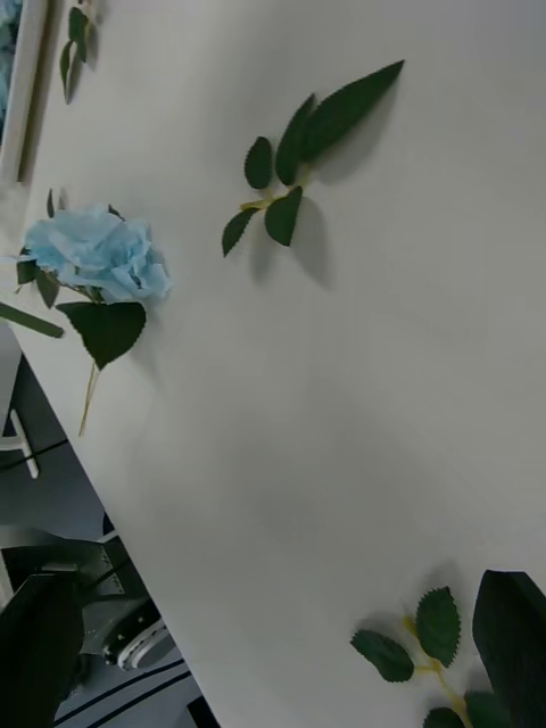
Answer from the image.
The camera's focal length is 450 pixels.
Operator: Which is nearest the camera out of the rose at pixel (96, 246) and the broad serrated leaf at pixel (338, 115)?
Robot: the broad serrated leaf
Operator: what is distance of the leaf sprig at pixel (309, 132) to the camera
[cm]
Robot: about 28.9 cm
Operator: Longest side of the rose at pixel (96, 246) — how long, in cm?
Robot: about 14.2 cm
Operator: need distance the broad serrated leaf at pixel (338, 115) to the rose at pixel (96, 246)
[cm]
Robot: about 25.8 cm
